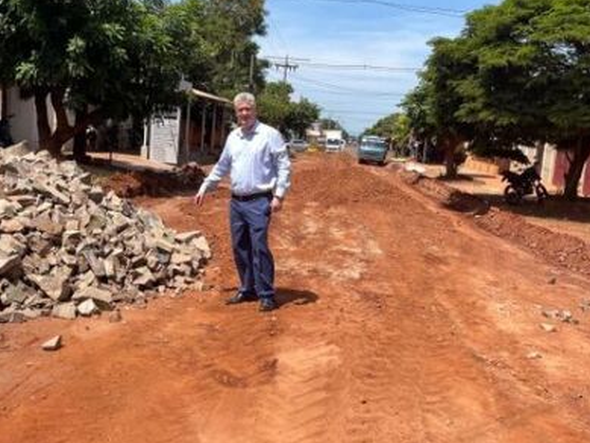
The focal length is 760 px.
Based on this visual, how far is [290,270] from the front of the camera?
8672mm

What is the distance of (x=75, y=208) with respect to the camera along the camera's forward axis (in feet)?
25.6

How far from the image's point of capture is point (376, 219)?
47.6ft

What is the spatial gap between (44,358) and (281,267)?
156 inches

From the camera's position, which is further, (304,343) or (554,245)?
(554,245)

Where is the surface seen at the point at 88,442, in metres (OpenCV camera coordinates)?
(-1.09, 1.17, 3.98)

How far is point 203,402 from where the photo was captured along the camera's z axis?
4.61 metres

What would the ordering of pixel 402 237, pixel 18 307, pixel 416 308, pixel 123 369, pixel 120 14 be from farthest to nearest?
pixel 120 14, pixel 402 237, pixel 416 308, pixel 18 307, pixel 123 369

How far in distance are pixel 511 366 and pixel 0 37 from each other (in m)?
12.8

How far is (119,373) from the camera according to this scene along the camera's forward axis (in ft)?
16.5

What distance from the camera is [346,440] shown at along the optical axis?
4.14 m

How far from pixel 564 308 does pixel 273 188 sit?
3514 millimetres

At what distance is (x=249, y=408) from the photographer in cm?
453

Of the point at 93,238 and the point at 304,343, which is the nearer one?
the point at 304,343

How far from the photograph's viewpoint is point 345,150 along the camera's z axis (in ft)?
255

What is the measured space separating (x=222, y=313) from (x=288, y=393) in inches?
75.2

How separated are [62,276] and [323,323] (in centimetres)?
229

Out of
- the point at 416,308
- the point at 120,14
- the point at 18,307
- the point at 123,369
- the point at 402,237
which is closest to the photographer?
the point at 123,369

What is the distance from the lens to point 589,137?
18.5m

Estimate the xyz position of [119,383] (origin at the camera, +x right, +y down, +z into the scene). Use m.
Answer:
(-1.14, 1.04, 4.85)

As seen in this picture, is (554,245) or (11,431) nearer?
(11,431)

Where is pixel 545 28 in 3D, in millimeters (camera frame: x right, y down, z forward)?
(5299, -4099, 16137)

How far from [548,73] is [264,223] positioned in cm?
1176
